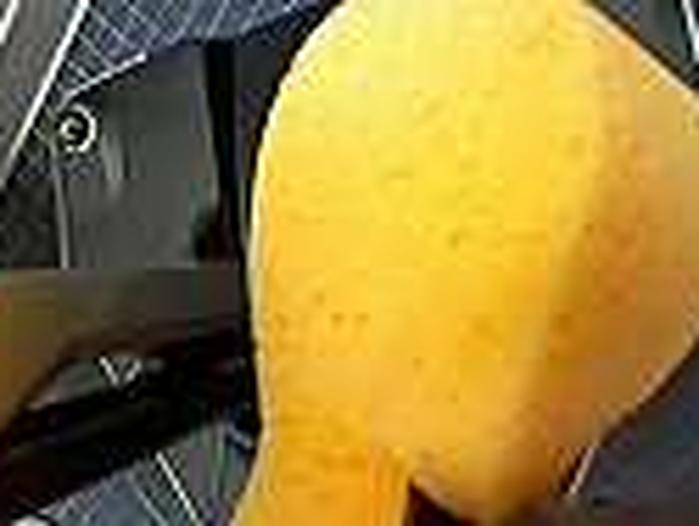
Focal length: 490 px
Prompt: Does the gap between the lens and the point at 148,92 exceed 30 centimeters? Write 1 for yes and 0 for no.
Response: 1

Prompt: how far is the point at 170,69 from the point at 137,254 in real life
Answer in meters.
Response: Close to 0.199 meters.

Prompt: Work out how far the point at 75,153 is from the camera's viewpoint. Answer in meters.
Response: 0.576 meters or so.

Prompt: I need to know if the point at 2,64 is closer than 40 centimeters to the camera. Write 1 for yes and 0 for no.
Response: 0

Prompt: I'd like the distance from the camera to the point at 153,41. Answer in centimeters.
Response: Somewhere near 88.0 centimeters.

